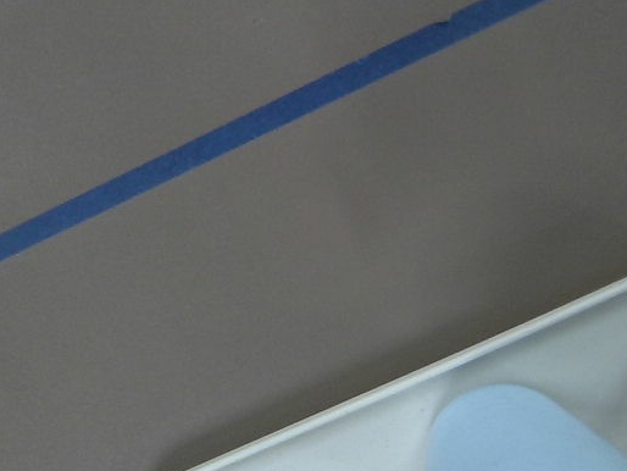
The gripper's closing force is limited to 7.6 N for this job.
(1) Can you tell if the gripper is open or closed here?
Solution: No, the gripper isn't visible in this photo.
(2) Let me check the distance from the spot located at 543,467 to the spot at 536,350. [mm] Leave out the unit.
Solution: 77
(3) Depth-wise, how much farther is the spot at 212,201 than the spot located at 543,467 (mm)? Leave out the unit.
Solution: 75
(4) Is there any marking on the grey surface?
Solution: Yes, a strip of blue tape runs diagonally across it.
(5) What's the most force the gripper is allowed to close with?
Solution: It may close with at most 7.6 N.
(6) Are the camera and the spot at 536,350 less than 90 mm apart? (Y/N)
Solution: N
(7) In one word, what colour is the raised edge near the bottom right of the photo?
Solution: White
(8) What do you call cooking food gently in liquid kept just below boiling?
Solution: Simmering
(9) What distance separates the spot at 626,0 from the camera (mm)? Leave out the unit.
Solution: 199
